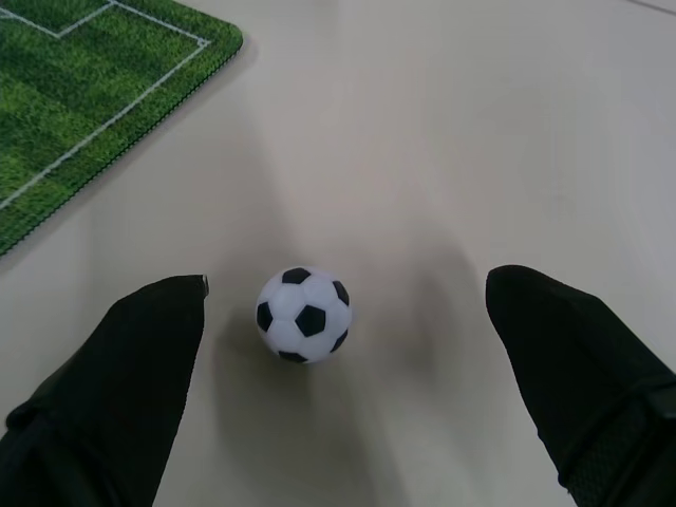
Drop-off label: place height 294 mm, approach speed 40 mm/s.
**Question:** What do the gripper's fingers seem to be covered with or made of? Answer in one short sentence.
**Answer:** They seem to be made of a black, rubbery or fabric-like material.

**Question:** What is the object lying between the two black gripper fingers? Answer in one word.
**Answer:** Ball

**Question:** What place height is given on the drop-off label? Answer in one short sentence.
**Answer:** The place height is 294 mm.

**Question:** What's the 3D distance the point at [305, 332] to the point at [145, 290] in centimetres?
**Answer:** 3.6 cm

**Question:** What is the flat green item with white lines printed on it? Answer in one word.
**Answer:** Mat

